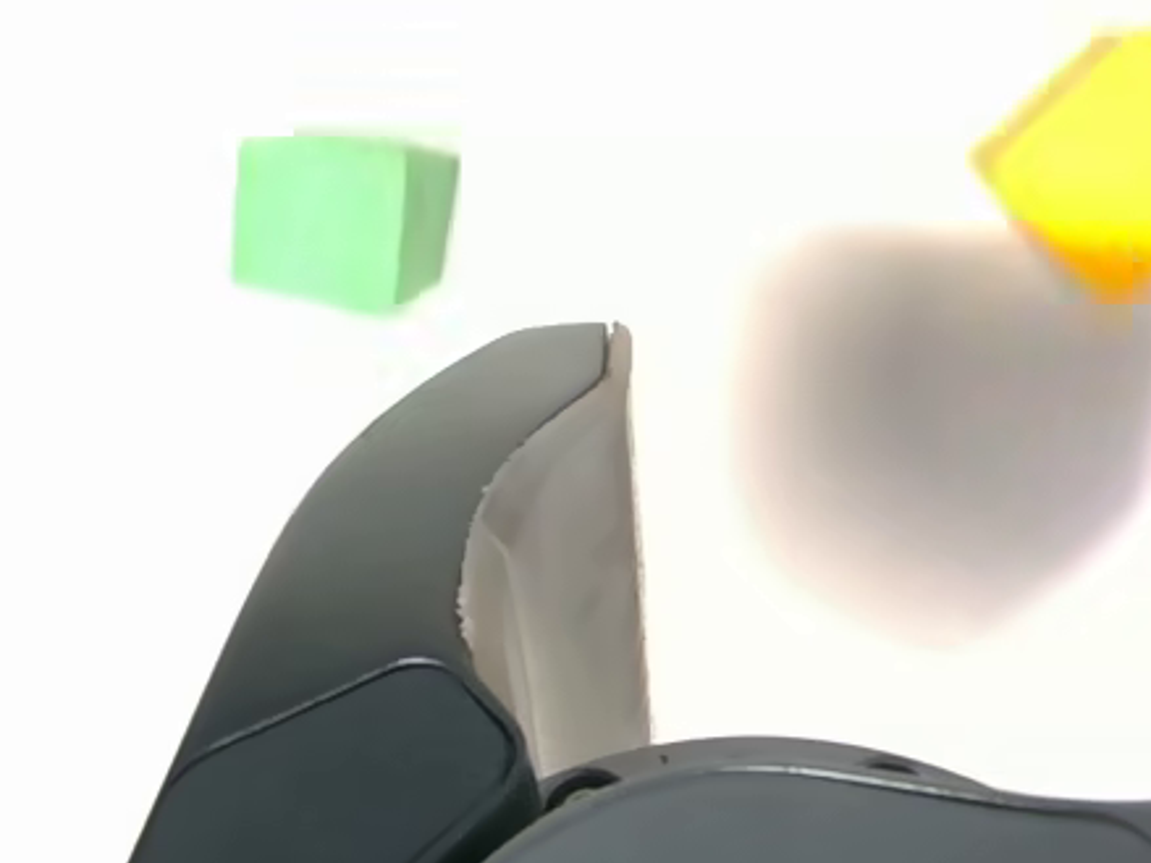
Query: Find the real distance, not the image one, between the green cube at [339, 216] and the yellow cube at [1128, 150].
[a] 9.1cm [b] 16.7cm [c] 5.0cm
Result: b
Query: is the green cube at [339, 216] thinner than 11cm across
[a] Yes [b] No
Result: a
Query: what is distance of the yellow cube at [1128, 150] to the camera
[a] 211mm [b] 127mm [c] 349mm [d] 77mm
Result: a
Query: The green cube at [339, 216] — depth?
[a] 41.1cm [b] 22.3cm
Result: b
